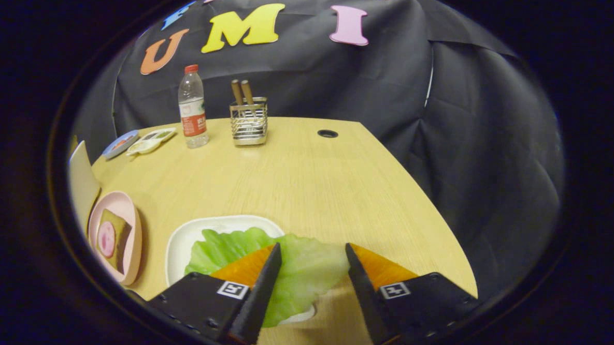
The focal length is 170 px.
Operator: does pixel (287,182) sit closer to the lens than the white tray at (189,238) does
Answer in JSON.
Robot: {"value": false}
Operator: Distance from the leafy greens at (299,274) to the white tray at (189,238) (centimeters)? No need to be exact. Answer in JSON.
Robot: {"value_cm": 14}
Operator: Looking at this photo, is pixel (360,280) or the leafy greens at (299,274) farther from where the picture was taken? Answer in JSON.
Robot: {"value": "leafy greens at (299,274)"}
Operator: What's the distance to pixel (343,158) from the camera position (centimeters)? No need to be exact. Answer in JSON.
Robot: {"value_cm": 35}
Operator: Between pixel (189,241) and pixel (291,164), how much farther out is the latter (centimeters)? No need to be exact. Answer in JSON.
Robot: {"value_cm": 17}
